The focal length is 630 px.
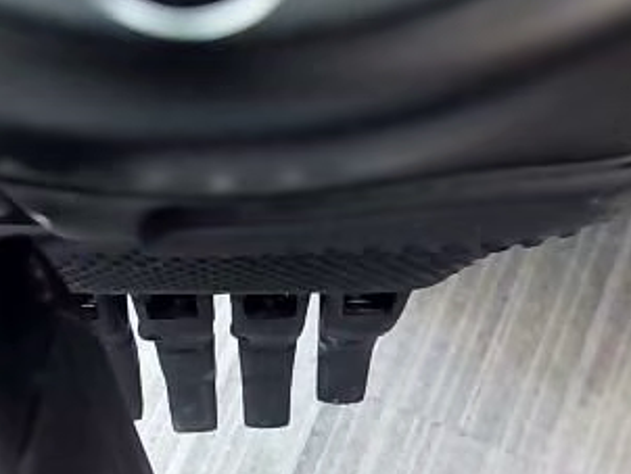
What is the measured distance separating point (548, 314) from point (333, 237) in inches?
23.45

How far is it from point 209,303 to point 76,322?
6.6 cm

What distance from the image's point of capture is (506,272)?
645 mm

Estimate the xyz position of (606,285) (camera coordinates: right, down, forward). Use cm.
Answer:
(28.1, 5.1, 64.8)

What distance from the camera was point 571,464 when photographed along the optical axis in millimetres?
567

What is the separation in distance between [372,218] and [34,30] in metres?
0.043

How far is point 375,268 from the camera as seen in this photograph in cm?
9.7

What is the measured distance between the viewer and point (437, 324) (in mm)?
616

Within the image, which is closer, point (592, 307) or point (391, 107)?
point (391, 107)

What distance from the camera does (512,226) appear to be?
8.5cm

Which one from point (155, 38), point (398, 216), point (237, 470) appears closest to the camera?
point (155, 38)

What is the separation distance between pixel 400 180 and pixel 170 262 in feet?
0.112

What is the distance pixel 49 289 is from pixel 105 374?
12 millimetres

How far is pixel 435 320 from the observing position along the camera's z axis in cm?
61.8

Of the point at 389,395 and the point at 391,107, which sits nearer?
the point at 391,107

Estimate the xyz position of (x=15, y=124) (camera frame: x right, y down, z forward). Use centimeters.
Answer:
(-2.4, -0.9, 5.0)

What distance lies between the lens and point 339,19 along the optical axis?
5.0cm

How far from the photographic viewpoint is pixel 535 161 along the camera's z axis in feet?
0.240

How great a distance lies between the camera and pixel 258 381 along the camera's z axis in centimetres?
17.4

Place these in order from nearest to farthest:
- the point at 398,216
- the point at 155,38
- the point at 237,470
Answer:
the point at 155,38, the point at 398,216, the point at 237,470

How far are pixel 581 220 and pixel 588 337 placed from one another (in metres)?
0.589

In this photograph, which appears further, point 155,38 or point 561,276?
point 561,276

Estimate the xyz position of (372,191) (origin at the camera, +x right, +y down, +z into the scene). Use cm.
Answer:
(0.6, -0.5, 7.0)
